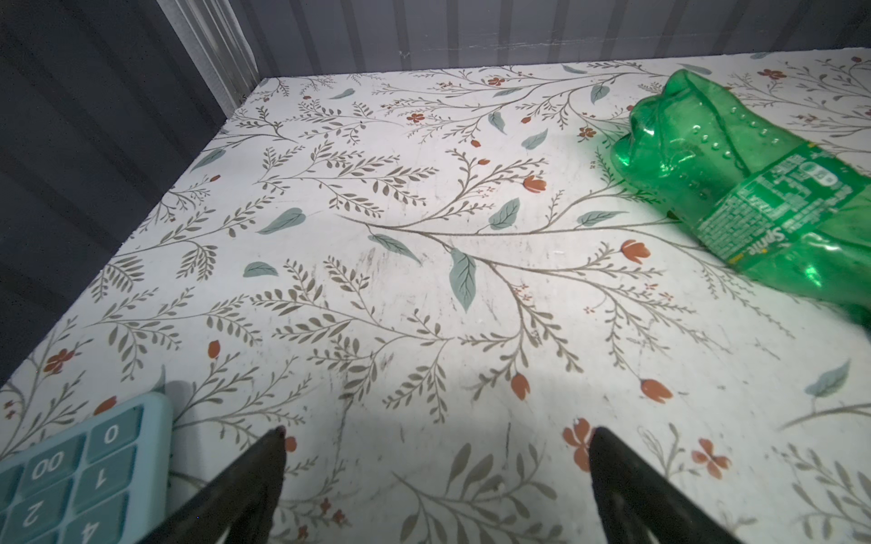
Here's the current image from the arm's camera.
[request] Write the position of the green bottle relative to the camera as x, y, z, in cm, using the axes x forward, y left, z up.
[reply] (14.0, -15.5, 3.0)
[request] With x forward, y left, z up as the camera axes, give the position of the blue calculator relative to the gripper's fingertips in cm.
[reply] (1.5, 12.5, -2.1)
